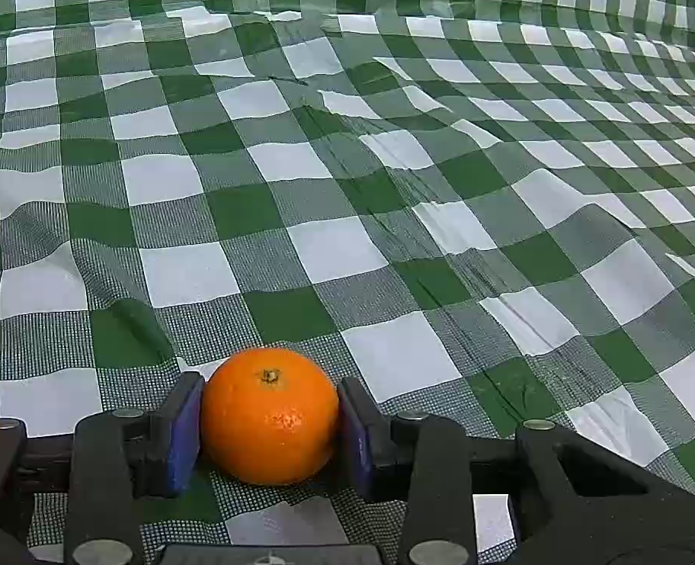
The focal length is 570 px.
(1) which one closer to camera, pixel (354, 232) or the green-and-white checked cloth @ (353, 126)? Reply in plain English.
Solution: In this photo, of pixel (354, 232) and the green-and-white checked cloth @ (353, 126), the one closer to the camera is pixel (354, 232).
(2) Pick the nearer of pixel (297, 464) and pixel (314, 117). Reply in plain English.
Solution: Looking at pixel (297, 464) and pixel (314, 117), the camera sits closer to pixel (297, 464).
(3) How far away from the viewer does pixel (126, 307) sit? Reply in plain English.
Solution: Relative to the camera, pixel (126, 307) sits at a depth of 18.5 centimeters.
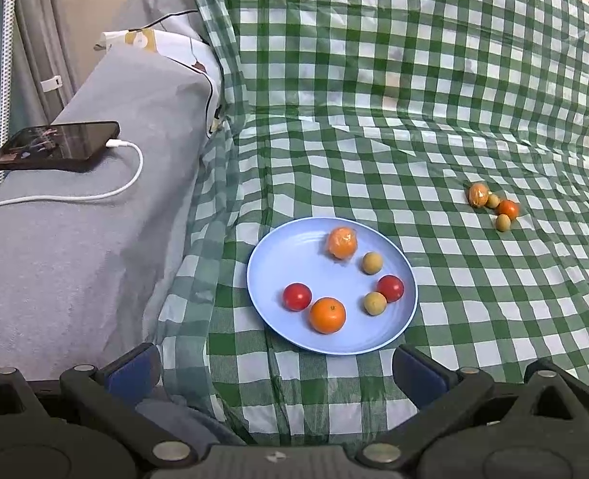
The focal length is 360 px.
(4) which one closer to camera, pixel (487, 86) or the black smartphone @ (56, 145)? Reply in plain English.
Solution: In this photo, of pixel (487, 86) and the black smartphone @ (56, 145), the one closer to the camera is the black smartphone @ (56, 145).
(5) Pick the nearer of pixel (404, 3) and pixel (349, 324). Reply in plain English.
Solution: Looking at pixel (404, 3) and pixel (349, 324), the camera sits closer to pixel (349, 324).
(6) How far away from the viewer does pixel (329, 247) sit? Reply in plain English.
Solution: Relative to the camera, pixel (329, 247) sits at a depth of 44.4 centimeters.
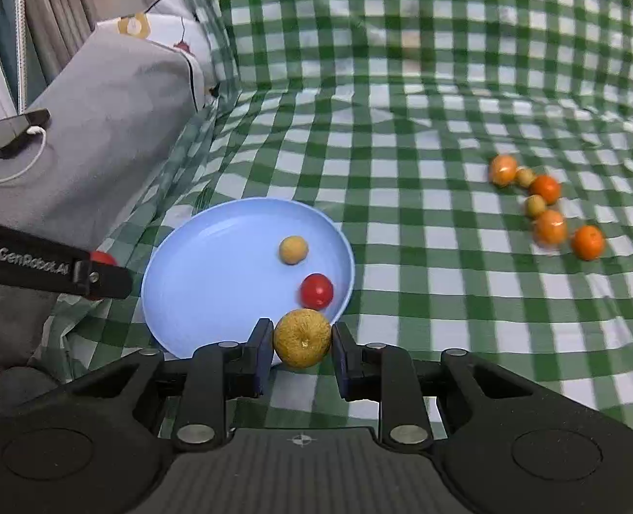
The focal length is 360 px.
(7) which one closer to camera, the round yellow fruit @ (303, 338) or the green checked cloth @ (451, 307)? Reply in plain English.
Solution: In this photo, of the round yellow fruit @ (303, 338) and the green checked cloth @ (451, 307), the one closer to the camera is the round yellow fruit.
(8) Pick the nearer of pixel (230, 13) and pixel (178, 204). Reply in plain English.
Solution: Looking at pixel (230, 13) and pixel (178, 204), the camera sits closer to pixel (178, 204).
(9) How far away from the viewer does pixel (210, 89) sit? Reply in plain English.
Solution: Relative to the camera, pixel (210, 89) sits at a depth of 58.3 centimeters.
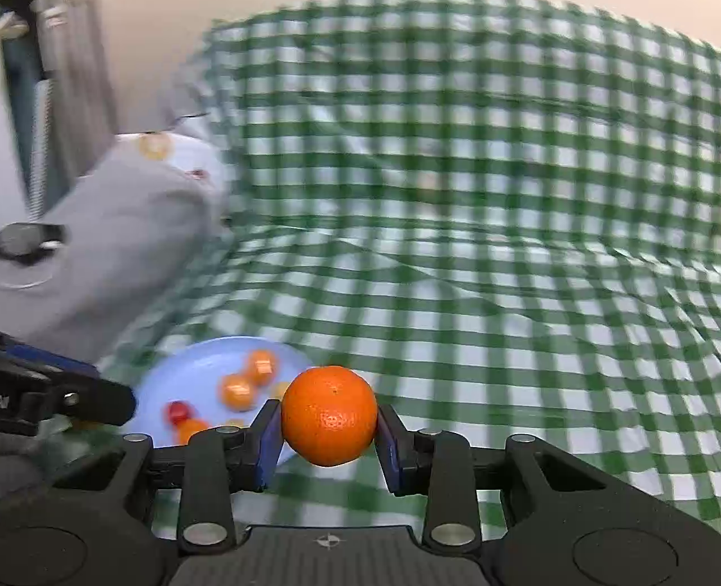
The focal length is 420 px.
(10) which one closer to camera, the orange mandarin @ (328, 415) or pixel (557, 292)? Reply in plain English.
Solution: In this photo, of the orange mandarin @ (328, 415) and pixel (557, 292), the one closer to the camera is the orange mandarin @ (328, 415).
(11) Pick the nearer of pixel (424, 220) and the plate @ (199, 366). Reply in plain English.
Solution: Looking at pixel (424, 220) and the plate @ (199, 366), the camera sits closer to the plate @ (199, 366).
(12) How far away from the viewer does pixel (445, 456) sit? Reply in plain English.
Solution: Relative to the camera, pixel (445, 456) sits at a depth of 8.5 centimeters.
